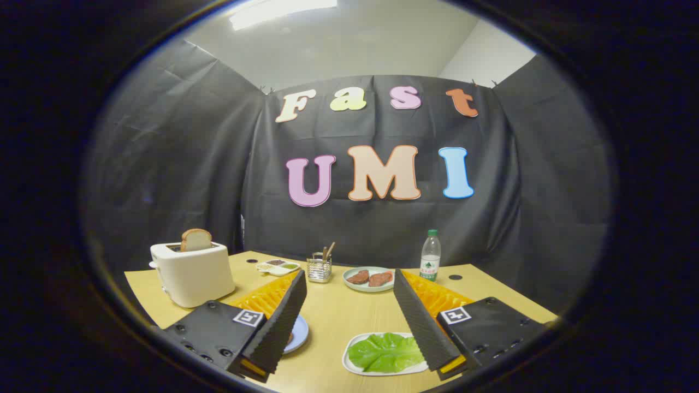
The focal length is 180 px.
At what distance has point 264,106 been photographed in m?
1.146

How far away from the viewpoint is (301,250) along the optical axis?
3.340 ft

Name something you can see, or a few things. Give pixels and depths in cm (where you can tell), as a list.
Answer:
- blue plate (299, 333): 27.0 cm
- plastic water bottle (430, 255)
- small divided sauce dish (277, 266): 71.2 cm
- white tray (351, 367)
- white toaster (192, 273)

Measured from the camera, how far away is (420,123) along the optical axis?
926 mm

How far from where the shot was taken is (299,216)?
3.399 ft

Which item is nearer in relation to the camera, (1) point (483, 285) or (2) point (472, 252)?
(1) point (483, 285)

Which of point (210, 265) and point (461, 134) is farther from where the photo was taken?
point (461, 134)

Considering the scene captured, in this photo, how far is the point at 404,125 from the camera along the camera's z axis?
0.945 meters

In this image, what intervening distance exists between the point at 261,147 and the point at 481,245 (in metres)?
1.550

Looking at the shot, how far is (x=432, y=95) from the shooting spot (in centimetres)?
91.6

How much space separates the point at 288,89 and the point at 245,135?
60.8cm

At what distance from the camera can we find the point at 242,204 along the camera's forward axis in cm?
104.8

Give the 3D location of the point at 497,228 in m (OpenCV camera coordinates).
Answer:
(0.748, 0.153, 0.707)

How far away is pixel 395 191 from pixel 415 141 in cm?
36.3

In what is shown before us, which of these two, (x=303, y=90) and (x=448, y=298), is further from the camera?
(x=303, y=90)

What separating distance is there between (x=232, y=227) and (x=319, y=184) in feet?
2.150

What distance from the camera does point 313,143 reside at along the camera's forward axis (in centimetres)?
105.2

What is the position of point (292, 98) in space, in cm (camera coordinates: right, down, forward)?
(-49.1, -95.8, 113.1)
